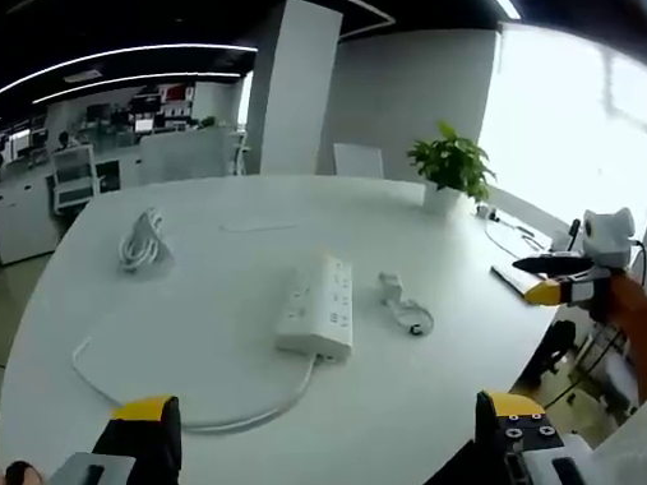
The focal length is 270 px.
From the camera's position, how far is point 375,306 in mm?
410

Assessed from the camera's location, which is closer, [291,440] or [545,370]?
[291,440]

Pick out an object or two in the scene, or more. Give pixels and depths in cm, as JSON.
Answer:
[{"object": "green potted plant", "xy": [451, 169], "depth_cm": 90.0}, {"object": "large round white table", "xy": [208, 466], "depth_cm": 15.6}]

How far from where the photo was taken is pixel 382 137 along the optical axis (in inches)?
121.86

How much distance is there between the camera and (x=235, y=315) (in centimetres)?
34.4

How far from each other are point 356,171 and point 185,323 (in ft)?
4.950

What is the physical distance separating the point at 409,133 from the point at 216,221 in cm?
272.4

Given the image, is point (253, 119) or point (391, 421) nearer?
point (391, 421)

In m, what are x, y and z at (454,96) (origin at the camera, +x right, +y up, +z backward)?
(1.293, 1.499, -2.197)

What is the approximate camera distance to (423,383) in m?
0.278

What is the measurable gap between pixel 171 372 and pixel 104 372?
91 millimetres

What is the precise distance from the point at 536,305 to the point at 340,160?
134.4 centimetres

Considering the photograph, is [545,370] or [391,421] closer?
[391,421]

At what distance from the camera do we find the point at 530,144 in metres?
1.662

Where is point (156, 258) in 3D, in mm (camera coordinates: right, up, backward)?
(-312, -22, -437)

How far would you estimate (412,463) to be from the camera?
181mm

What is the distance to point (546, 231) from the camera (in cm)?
159.3

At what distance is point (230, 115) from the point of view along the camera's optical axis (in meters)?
5.384
